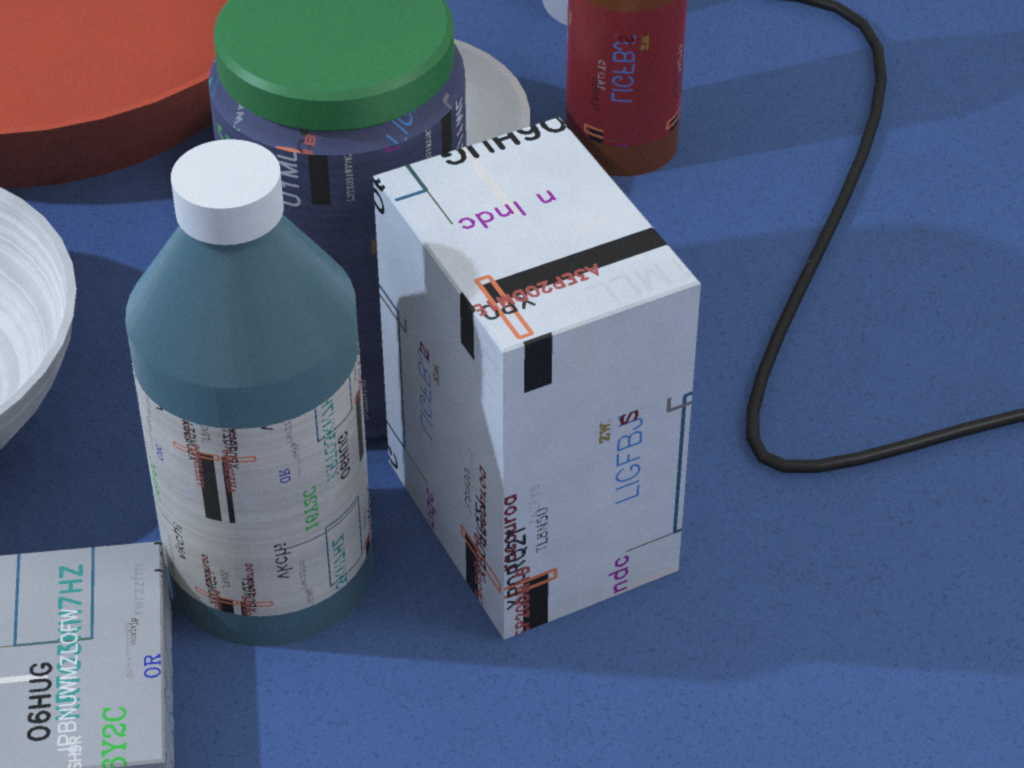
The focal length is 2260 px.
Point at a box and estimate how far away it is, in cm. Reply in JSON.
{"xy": [535, 371], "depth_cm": 63.7}
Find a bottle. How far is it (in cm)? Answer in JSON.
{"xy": [251, 408], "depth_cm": 63.9}
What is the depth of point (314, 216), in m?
0.70
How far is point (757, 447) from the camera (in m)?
0.77
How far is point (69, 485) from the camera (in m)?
0.76
